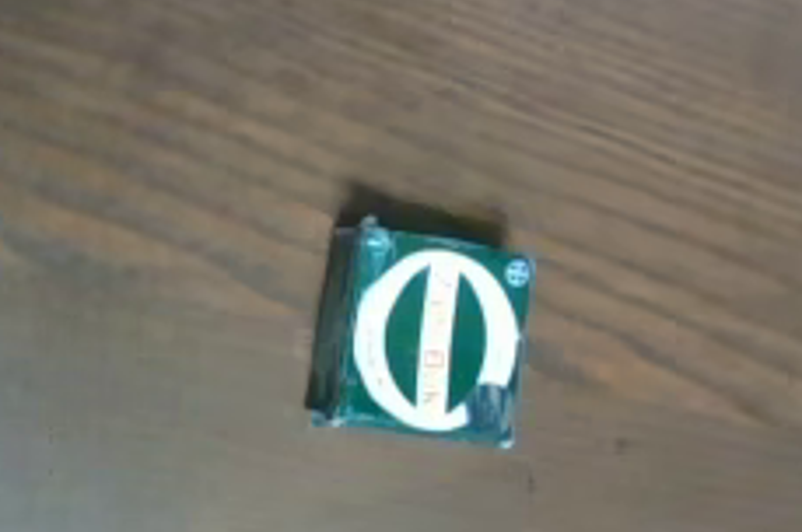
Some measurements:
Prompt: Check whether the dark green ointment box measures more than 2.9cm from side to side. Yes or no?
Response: yes

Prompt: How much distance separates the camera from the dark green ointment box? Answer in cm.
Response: 36.0

